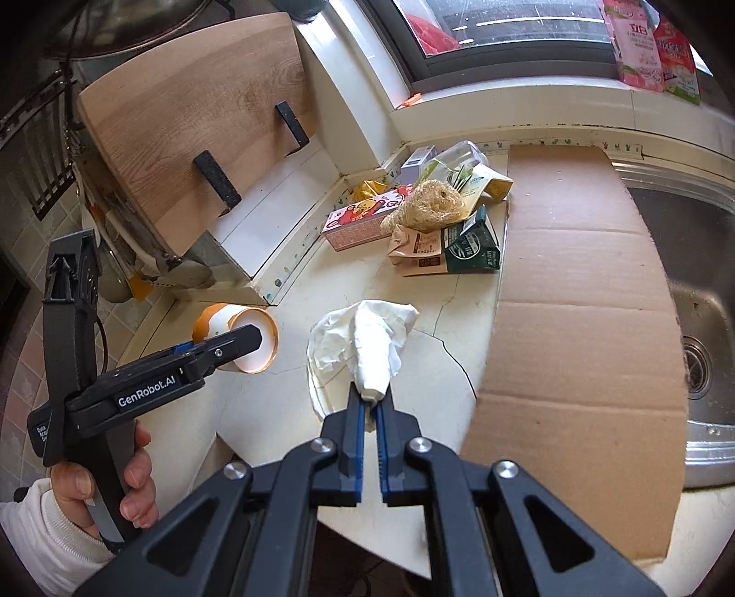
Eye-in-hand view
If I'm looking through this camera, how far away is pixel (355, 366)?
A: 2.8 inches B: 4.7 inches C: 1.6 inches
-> B
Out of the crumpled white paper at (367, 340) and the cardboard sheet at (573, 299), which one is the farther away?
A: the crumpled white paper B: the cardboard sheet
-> B
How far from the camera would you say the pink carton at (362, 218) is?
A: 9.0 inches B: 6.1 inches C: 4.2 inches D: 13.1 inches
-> D
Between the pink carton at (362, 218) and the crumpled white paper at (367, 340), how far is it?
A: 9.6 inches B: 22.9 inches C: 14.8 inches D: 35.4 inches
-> A
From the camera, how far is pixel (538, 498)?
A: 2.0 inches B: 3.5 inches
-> A
